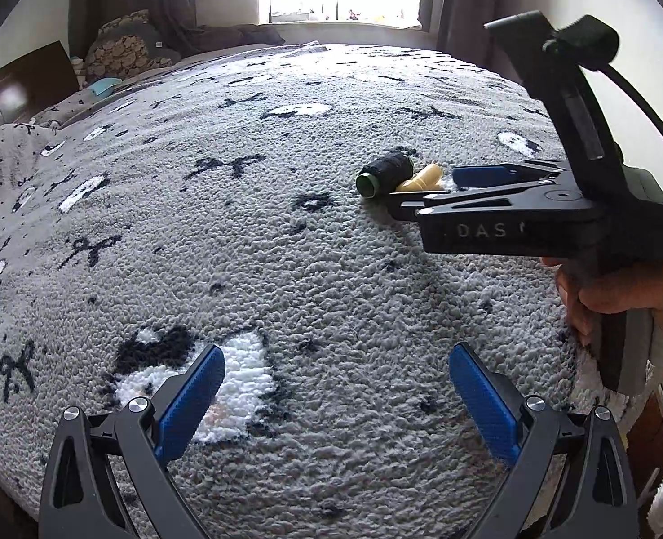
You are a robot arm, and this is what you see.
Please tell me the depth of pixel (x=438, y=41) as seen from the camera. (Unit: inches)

Approx. 45.8 inches

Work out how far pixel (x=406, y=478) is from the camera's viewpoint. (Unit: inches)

Approx. 3.6 inches

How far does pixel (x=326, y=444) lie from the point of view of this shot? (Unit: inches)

Approx. 4.0 inches

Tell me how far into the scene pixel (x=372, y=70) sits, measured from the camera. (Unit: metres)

Approx. 0.484 metres

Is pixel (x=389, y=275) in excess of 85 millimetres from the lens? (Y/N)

Y

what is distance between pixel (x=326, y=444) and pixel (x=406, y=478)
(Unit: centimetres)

Approx. 3.9 centimetres

